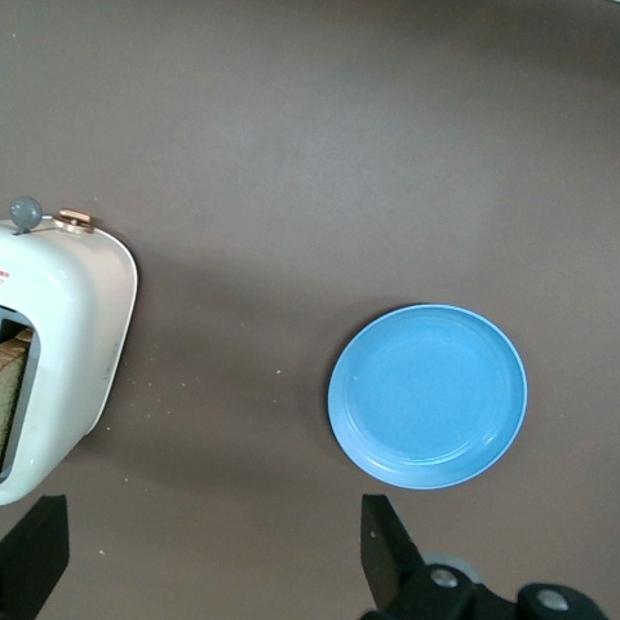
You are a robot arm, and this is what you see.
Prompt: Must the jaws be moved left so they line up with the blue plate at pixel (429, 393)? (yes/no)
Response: No.

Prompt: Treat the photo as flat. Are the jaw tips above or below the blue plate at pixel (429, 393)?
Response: Below.

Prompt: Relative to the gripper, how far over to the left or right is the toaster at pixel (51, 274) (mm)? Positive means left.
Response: +132

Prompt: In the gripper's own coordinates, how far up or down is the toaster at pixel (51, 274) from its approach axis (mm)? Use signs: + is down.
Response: -74

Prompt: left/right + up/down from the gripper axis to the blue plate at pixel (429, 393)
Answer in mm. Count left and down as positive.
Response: -201, +52

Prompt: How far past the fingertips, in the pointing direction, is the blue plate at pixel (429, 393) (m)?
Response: 0.360

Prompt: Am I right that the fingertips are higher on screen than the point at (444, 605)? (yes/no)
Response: Yes.

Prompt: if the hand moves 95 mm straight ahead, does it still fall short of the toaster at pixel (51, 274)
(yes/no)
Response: Yes.

